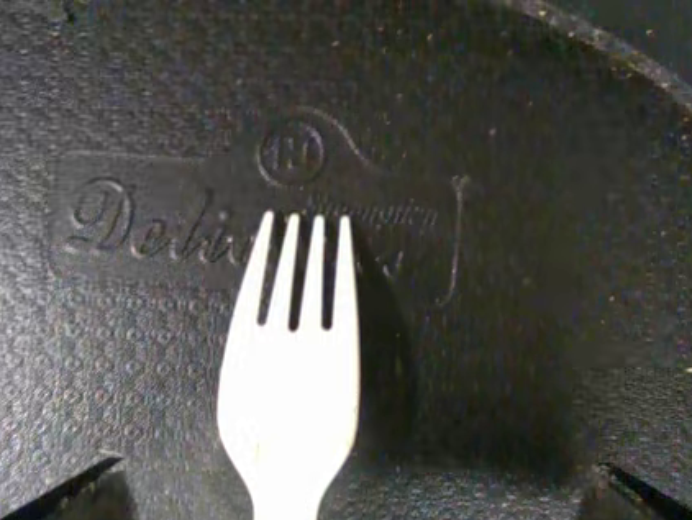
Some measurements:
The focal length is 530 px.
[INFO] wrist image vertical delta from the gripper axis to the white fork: 1cm up
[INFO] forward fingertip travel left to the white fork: 1cm
